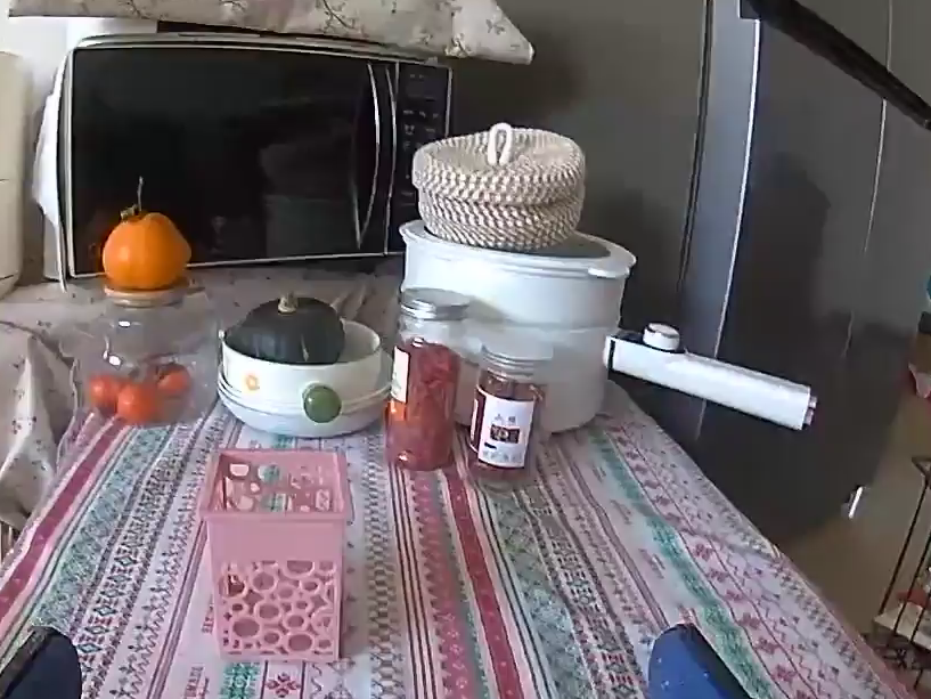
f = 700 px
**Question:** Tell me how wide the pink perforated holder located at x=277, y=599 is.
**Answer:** 70 millimeters

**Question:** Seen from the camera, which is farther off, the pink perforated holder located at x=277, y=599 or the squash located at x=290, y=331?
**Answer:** the squash

